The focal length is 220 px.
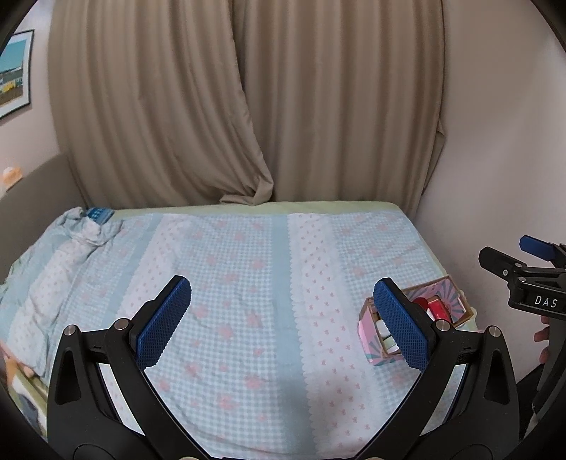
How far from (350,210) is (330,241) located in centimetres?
24.4

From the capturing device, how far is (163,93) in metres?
0.726

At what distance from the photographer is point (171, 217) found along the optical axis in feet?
3.002

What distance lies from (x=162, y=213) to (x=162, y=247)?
0.252 metres

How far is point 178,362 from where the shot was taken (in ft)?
1.382

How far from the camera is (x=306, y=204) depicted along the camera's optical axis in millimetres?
1014

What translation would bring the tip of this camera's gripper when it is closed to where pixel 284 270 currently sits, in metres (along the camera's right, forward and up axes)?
(0.006, 0.570, -0.137)

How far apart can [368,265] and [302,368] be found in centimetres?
41.2

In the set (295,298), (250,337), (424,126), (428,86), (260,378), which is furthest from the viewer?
(424,126)

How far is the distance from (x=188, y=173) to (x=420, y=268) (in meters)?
1.096

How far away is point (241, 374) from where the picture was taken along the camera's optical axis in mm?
419

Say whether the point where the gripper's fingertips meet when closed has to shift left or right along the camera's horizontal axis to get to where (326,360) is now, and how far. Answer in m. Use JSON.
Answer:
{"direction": "right", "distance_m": 0.110}

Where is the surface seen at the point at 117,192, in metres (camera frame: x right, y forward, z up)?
(-0.946, 0.971, 0.147)

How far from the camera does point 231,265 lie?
28.03 inches

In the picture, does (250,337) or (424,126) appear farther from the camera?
(424,126)

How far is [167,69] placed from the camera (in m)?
0.649

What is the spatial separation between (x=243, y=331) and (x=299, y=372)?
189 mm

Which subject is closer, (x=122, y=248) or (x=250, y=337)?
(x=250, y=337)

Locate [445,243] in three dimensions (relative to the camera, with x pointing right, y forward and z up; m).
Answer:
(0.776, 0.820, -0.120)

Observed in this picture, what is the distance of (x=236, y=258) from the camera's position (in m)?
0.741

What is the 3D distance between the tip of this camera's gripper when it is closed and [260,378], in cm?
45.1

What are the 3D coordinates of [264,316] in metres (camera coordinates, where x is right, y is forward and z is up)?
(-0.052, 0.564, -0.275)

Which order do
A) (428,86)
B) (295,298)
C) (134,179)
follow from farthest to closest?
(134,179) > (428,86) > (295,298)

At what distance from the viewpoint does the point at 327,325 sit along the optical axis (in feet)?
1.757

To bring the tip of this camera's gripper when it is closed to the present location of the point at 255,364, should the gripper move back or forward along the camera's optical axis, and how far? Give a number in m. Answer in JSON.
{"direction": "forward", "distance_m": 0.314}

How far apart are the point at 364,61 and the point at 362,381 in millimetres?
1112

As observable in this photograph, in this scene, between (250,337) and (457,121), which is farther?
(457,121)
